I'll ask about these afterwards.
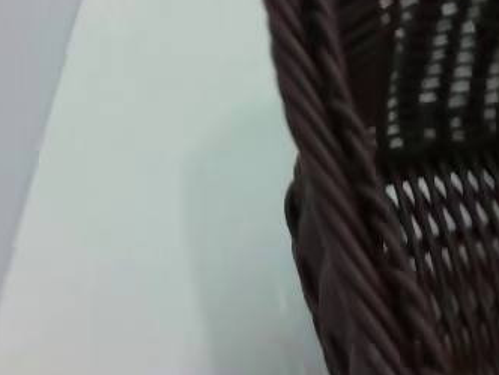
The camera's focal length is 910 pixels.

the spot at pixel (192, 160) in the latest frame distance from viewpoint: 17.0 inches
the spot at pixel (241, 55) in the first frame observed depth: 17.9 inches
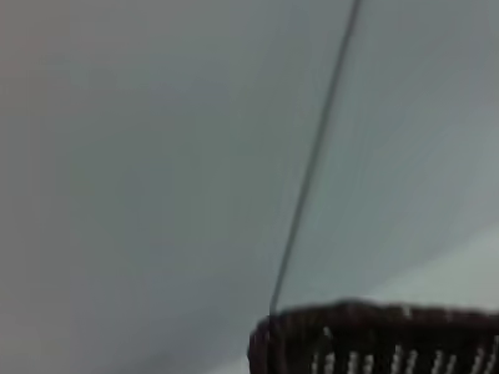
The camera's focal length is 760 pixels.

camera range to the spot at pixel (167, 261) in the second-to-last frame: 16.3 inches
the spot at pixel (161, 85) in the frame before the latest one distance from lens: 17.6 inches
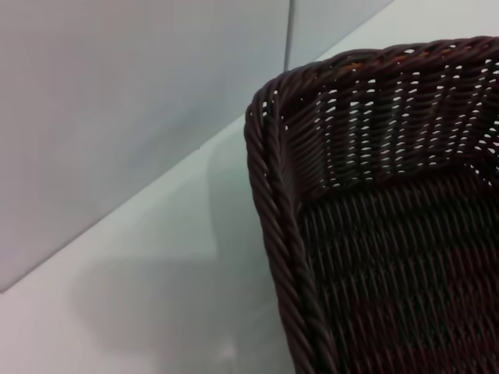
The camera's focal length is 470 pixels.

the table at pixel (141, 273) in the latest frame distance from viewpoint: 14.2 inches
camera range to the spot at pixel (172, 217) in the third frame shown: 15.0 inches
